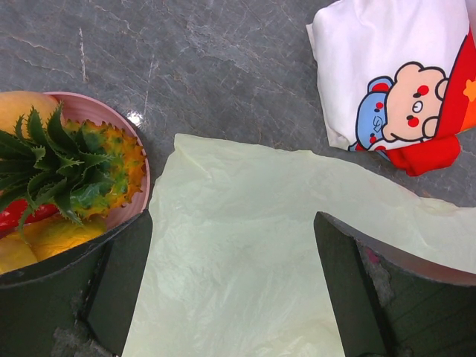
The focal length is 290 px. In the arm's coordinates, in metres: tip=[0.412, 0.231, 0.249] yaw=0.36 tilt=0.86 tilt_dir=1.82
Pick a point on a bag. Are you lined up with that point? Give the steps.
Bag: at (275, 246)
Spot straight below the gripper: (222, 205)
Offset right in the image ≈ 0.039 m
Offset up in the image ≈ -0.032 m
Image right, in the arm's axes = (cos(yaw), sin(yaw)) = (cos(0.36), sin(0.36)) = (0.936, 0.352)
Image up, in the arm's axes = (-sin(yaw), cos(yaw)) = (-0.352, 0.936)
Move = offset right * image right + offset up * image up = 0.039 * (0.936, 0.352) + (-0.032) * (-0.352, 0.936) = (0.048, -0.016) m
New position = tip + move = (0.412, 0.231) + (0.048, -0.016) = (0.460, 0.215) m
Length of the move = sqrt(0.048^2 + (-0.016)^2) = 0.051 m
Lined up (within 0.02 m)? 0.051 >= 0.02, so no
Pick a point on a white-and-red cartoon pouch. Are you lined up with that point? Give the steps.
White-and-red cartoon pouch: at (401, 74)
Spot straight below the gripper: (222, 205)
Offset right in the image ≈ 0.230 m
Offset up in the image ≈ 0.144 m
Image right, in the arm's axes = (cos(yaw), sin(yaw)) = (cos(0.36), sin(0.36)) = (0.936, 0.352)
Image up, in the arm's axes = (-sin(yaw), cos(yaw)) = (-0.352, 0.936)
Move = offset right * image right + offset up * image up = 0.230 * (0.936, 0.352) + 0.144 * (-0.352, 0.936) = (0.165, 0.216) m
New position = tip + move = (0.412, 0.231) + (0.165, 0.216) = (0.577, 0.447) m
Length of the move = sqrt(0.165^2 + 0.216^2) = 0.272 m
Lined up (within 0.02 m)? 0.272 >= 0.02, so no
